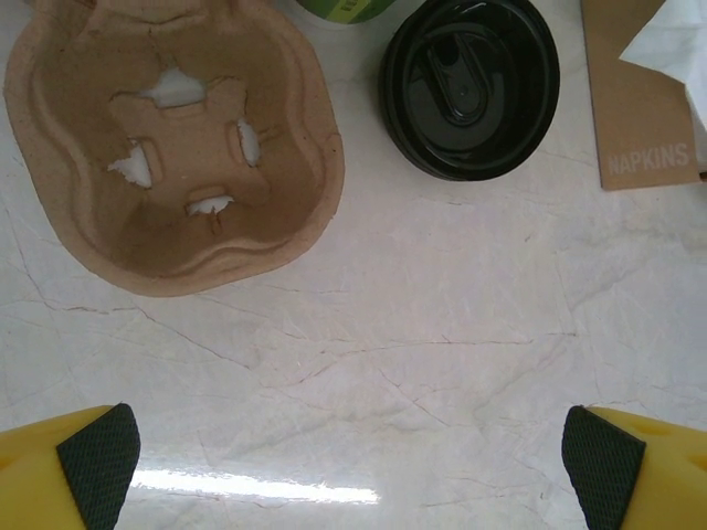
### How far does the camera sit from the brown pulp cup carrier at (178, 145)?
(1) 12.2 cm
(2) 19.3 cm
2

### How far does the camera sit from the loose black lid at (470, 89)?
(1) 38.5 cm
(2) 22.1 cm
2

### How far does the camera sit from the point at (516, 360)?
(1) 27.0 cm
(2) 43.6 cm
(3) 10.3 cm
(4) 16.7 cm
1

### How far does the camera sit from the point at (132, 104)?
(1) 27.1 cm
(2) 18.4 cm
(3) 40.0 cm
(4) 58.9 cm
2

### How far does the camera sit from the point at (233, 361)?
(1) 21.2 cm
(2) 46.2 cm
1

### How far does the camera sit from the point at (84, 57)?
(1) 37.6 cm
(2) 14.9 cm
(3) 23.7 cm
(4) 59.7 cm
2

